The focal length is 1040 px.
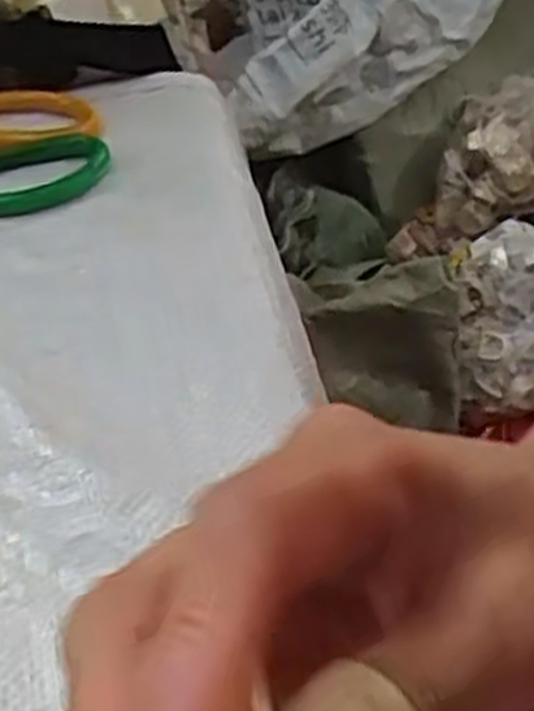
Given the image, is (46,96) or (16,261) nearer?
(16,261)

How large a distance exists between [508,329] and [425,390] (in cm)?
15.6

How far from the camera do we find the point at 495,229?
1.251 metres

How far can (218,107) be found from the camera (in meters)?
0.573

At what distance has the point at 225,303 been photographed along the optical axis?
438mm

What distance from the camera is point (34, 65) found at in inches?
21.91

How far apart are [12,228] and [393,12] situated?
0.914 meters

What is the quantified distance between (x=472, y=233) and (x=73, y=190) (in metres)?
0.889

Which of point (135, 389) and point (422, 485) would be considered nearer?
point (422, 485)

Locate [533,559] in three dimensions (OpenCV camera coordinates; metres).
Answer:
(0.046, 0.035, 0.178)

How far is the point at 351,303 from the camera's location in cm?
102.8

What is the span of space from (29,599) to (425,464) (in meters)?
0.186

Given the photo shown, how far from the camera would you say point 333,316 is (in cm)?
100.8

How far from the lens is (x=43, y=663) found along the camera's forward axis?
305 mm

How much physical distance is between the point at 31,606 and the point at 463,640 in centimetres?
18.8

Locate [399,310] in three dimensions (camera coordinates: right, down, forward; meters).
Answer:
(0.134, -0.046, 1.039)

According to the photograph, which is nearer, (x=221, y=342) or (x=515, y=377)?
(x=221, y=342)

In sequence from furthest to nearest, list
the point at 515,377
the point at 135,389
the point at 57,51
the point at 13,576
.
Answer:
the point at 515,377, the point at 57,51, the point at 135,389, the point at 13,576

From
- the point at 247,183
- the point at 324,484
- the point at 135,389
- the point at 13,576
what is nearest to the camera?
the point at 324,484

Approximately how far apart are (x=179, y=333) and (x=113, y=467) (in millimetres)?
86

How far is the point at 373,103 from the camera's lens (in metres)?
1.325

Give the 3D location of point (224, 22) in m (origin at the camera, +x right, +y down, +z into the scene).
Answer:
(-0.058, -0.451, 1.392)

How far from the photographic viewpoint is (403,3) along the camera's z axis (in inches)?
49.74
